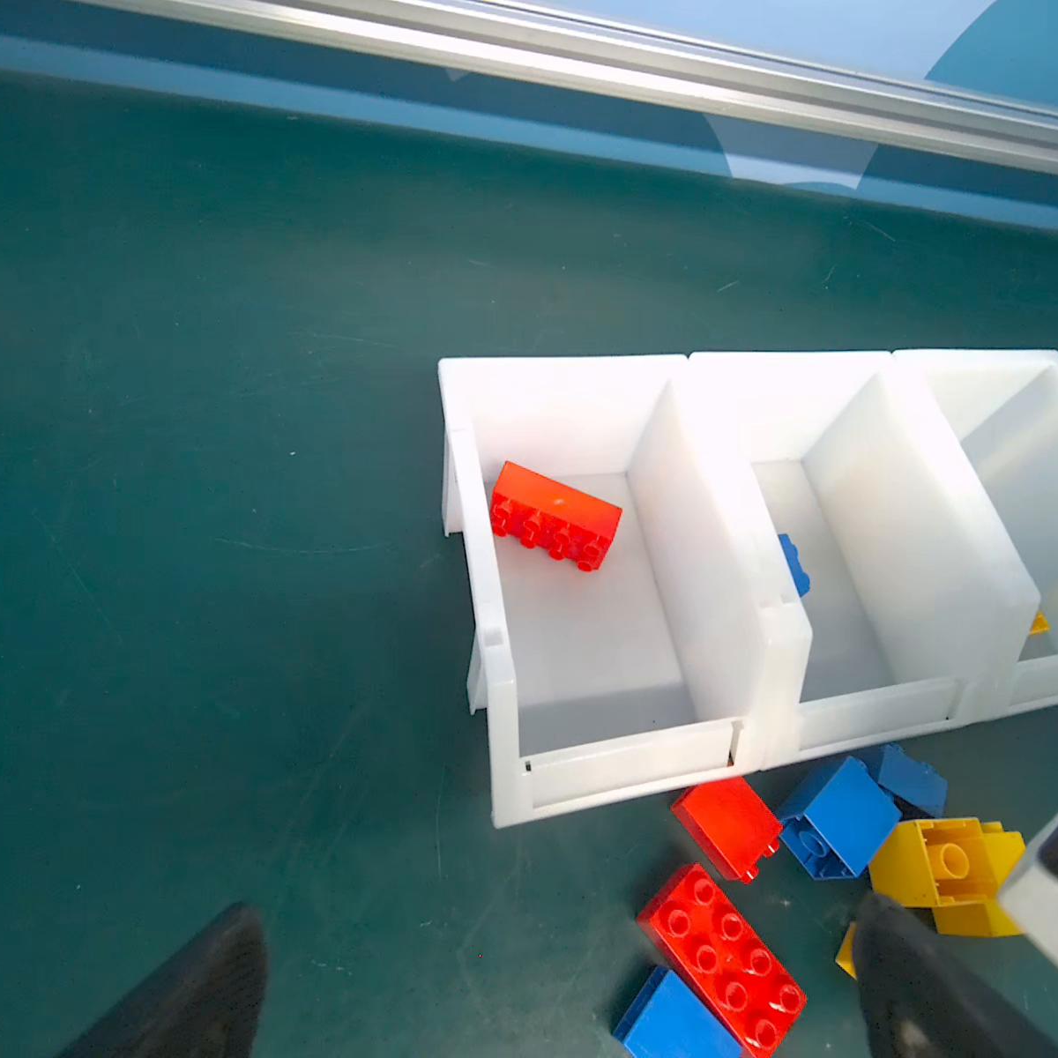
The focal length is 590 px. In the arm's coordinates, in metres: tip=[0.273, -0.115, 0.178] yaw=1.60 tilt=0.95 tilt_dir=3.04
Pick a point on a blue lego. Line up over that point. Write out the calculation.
Blue lego: pixel (841, 817)
Going straight down, the gripper lands at: (474, 903)
Offset right in the picture ≈ 0.153 m
Offset up in the picture ≈ 0.029 m
Picture right, in the arm's axes = (cos(yaw), sin(yaw)) = (cos(1.60), sin(1.60)) = (-0.029, 1.000)
Picture up, in the arm's axes = (-sin(yaw), cos(yaw)) = (-1.000, -0.029)
Move = offset right * picture right + offset up * picture up = 0.153 * (-0.029, 1.000) + 0.029 * (-1.000, -0.029) = (-0.033, 0.152) m
New position = tip + move = (0.273, -0.115) + (-0.033, 0.152) = (0.240, 0.037) m
Length of the move = sqrt((-0.033)^2 + 0.152^2) = 0.156 m
Lined up to begin with (within 0.02 m)? 0.156 >= 0.02, so no
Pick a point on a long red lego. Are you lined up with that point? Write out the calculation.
Long red lego: pixel (694, 923)
Going straight down, the gripper lands at: (474, 903)
Offset right in the picture ≈ 0.087 m
Offset up in the picture ≈ -0.008 m
Picture right, in the arm's axes = (cos(yaw), sin(yaw)) = (cos(1.60), sin(1.60)) = (-0.029, 1.000)
Picture up, in the arm's axes = (-sin(yaw), cos(yaw)) = (-1.000, -0.029)
Move = offset right * picture right + offset up * picture up = 0.087 * (-0.029, 1.000) + (-0.008) * (-1.000, -0.029) = (0.005, 0.087) m
New position = tip + move = (0.273, -0.115) + (0.005, 0.087) = (0.278, -0.028) m
Length of the move = sqrt(0.005^2 + 0.087^2) = 0.087 m
Lined up (within 0.02 m)? 0.087 >= 0.02, so no
